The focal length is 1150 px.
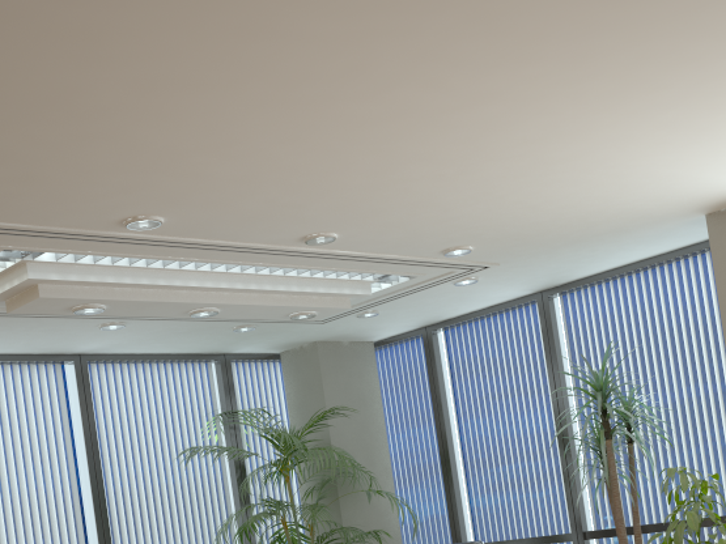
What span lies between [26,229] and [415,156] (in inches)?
86.4

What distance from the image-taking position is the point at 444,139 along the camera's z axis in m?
6.13

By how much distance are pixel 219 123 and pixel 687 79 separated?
2.24 meters

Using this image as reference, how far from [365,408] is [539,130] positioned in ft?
20.5

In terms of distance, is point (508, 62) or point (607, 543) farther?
point (607, 543)

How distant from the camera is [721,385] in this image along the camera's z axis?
9.51m

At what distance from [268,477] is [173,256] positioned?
4.13 metres

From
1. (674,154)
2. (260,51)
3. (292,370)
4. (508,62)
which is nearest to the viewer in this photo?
(260,51)

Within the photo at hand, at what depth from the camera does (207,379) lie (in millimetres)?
11736

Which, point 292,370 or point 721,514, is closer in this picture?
point 721,514

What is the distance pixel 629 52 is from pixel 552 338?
5579 millimetres

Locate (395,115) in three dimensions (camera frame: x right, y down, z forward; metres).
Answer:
(0.16, -0.73, 5.70)

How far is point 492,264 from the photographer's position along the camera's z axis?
928cm

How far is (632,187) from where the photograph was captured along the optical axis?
7.59 m

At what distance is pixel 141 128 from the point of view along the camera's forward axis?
5423mm

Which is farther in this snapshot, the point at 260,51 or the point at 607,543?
the point at 607,543

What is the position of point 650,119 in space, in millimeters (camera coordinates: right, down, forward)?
(1522, -793, 6273)

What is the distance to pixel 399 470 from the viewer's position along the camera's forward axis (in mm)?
12236

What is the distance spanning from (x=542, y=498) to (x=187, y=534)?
3.47 meters

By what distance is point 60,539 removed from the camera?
1019 cm

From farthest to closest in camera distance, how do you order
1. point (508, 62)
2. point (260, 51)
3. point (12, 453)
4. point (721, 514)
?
1. point (12, 453)
2. point (721, 514)
3. point (508, 62)
4. point (260, 51)

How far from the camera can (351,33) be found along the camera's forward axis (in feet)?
15.5

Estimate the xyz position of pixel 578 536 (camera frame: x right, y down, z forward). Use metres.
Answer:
(1.98, 2.40, 10.27)
